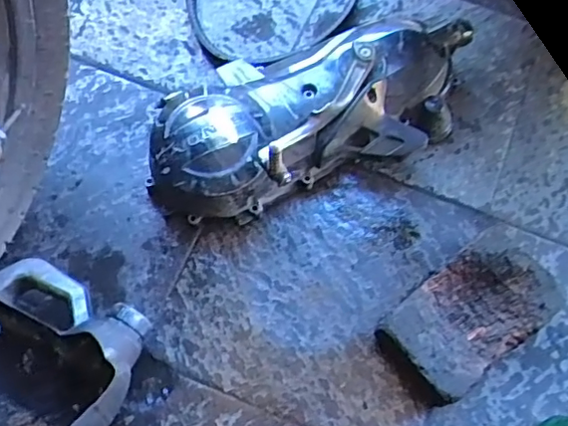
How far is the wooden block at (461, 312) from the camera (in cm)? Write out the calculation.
Edge pixels: (421, 374), (567, 249)
True size ≈ 20.0 cm
Size in pixels = √((567 − 421)² + (374 − 249)²) = 192 px
Focal length ≈ 580 px
Distance = focal length × true size / size in pixels = 580 × 20.0 / 192 = 60.4 cm
